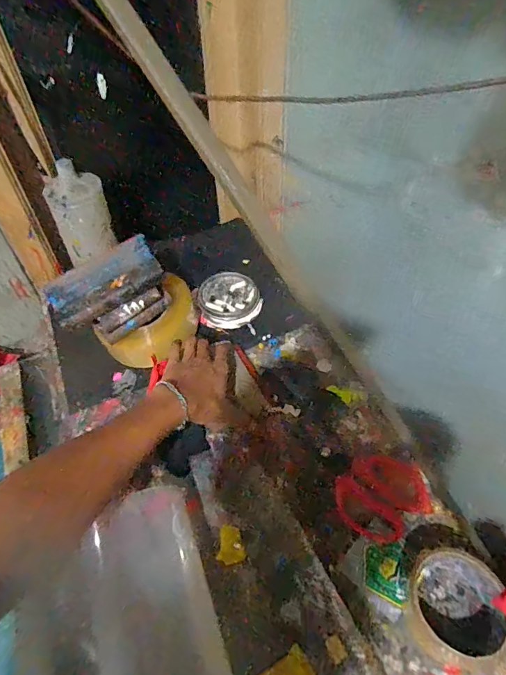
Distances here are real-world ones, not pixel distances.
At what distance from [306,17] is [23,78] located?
0.429m

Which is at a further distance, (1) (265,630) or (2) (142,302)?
(2) (142,302)

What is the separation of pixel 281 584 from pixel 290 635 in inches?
1.68

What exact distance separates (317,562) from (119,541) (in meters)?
0.209

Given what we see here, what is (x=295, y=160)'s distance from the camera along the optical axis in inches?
32.09

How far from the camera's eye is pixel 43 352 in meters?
0.650

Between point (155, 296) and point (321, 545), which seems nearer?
point (321, 545)

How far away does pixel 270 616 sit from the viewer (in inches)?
17.10

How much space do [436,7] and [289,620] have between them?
79.0cm

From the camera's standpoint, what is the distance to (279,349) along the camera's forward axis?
650mm

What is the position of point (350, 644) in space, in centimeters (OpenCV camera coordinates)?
(9.2, 28.9, 41.6)

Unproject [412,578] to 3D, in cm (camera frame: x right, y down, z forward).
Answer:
(16.4, 24.7, 45.1)

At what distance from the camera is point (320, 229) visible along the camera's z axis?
89.6 cm

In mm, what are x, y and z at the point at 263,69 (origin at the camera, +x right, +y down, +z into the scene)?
(17, -438, 663)

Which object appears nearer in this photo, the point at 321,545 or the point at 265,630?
the point at 265,630

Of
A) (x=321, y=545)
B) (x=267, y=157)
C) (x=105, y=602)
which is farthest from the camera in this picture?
(x=267, y=157)

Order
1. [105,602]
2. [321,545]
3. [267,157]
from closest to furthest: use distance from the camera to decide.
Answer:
[105,602], [321,545], [267,157]

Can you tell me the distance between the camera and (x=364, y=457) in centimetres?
53.1

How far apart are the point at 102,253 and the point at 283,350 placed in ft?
1.040

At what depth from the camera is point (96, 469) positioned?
34.3 cm

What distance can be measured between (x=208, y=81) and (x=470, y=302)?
1.959 feet

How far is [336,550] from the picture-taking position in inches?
18.41

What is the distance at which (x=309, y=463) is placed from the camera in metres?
0.535
